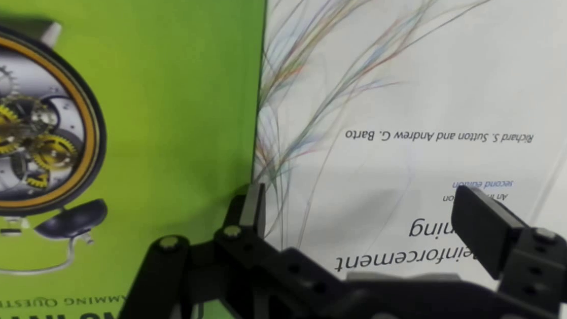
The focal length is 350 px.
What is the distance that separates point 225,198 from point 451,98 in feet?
0.371

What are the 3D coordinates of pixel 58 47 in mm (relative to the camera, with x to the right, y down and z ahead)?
(-70, -35, 109)

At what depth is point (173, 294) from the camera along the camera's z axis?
0.086 meters

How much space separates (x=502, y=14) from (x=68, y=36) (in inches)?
6.64

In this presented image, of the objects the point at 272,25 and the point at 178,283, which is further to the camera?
the point at 272,25

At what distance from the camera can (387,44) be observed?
142 millimetres

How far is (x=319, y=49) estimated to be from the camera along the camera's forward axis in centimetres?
13.6

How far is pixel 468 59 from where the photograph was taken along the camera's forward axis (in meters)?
0.154

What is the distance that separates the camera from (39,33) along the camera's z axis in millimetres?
107

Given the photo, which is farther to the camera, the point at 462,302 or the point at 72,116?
the point at 72,116

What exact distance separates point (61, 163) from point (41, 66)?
0.112 feet

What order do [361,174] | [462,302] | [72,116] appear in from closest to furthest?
[462,302] < [72,116] < [361,174]

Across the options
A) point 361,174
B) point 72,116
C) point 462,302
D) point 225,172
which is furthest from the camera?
point 361,174

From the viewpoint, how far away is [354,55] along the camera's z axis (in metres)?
0.141

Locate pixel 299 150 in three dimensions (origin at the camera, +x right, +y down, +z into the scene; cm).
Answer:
(0.7, -0.4, 15.4)

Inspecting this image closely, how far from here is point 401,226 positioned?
0.189 m

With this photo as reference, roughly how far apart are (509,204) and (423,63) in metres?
0.112

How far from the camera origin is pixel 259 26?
125 mm

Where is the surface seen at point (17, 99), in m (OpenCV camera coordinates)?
(-0.086, -0.020, 0.113)

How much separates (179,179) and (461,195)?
120mm

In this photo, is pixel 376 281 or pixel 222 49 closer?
pixel 376 281

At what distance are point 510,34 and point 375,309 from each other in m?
0.144

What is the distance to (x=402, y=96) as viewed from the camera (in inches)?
6.07
